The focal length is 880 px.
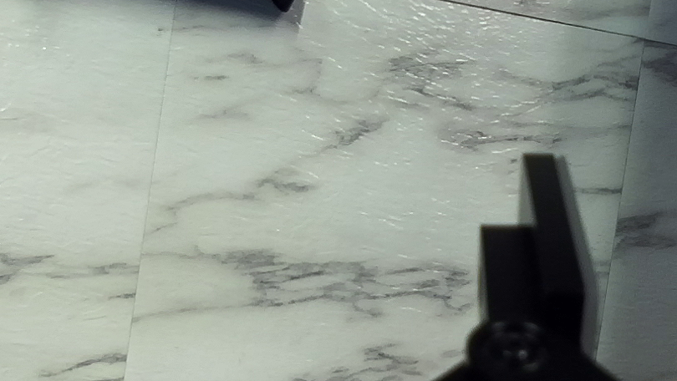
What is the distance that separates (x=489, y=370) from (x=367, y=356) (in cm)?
47.5

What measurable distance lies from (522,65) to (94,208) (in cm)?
27.9

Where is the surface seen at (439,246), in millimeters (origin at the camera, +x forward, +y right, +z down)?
(569, 66, 37)

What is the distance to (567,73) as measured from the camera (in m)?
0.572

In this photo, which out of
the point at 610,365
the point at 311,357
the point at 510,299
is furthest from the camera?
the point at 610,365

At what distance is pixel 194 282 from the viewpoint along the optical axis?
545 mm

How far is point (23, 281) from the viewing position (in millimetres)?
529

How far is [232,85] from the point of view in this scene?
1.763 feet

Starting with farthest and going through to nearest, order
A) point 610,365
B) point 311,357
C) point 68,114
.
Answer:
point 610,365, point 311,357, point 68,114

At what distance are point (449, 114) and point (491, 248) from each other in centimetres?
43.8

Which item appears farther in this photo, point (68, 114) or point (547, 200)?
point (68, 114)

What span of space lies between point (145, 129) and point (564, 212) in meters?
0.434

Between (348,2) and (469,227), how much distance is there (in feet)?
0.536

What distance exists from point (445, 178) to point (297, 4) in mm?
143

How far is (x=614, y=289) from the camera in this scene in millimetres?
593

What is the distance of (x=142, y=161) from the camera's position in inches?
21.00

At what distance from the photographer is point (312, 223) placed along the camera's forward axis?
1.816 ft

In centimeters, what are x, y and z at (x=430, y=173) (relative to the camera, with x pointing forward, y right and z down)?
(56.3, 6.0, -1.1)

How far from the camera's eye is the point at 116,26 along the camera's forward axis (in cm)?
52.4

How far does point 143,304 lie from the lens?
54.1cm

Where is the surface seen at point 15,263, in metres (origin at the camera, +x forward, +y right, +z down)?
(0.527, -0.182, 0.041)

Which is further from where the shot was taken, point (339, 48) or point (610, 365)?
point (610, 365)

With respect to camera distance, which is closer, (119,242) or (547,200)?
(547,200)
